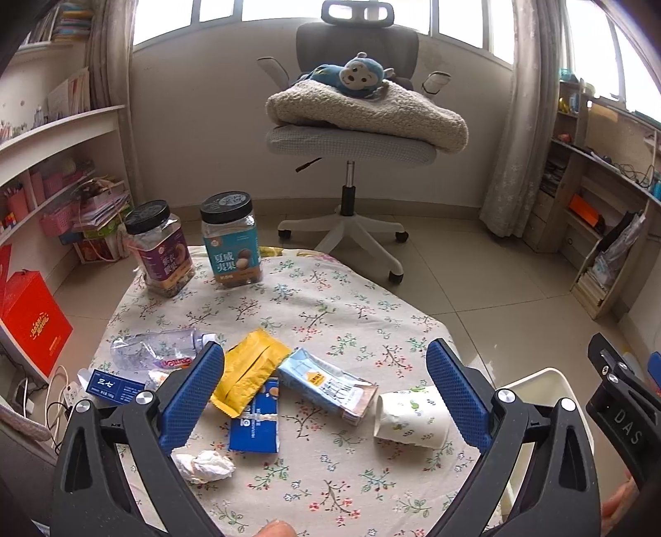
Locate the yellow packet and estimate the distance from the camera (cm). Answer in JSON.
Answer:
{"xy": [247, 371], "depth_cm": 28.2}

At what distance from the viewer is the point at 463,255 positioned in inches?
42.52

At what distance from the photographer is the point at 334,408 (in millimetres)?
264

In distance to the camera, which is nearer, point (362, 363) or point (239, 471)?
point (239, 471)

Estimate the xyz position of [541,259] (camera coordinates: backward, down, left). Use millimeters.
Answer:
(-1111, -84, -1287)

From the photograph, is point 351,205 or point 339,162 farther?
point 339,162

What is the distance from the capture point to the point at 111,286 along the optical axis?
2.705 ft

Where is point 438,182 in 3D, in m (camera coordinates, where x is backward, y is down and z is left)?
(-1.292, -0.523, -0.647)

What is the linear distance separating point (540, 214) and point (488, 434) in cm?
165.4

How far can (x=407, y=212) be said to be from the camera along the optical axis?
1.38 m

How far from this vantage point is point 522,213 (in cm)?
111.3

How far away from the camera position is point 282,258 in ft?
1.74

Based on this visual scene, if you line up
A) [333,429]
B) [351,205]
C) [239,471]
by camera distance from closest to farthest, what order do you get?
[239,471] → [333,429] → [351,205]

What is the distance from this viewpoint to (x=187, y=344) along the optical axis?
1.013 feet

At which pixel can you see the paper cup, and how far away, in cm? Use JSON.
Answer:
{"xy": [410, 415], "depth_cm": 23.1}

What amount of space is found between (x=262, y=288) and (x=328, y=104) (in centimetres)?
47.0

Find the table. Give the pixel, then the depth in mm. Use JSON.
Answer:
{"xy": [330, 305], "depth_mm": 423}

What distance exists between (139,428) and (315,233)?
3.714 feet

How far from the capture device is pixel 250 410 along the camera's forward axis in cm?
25.5

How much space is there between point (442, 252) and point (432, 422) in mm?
1003
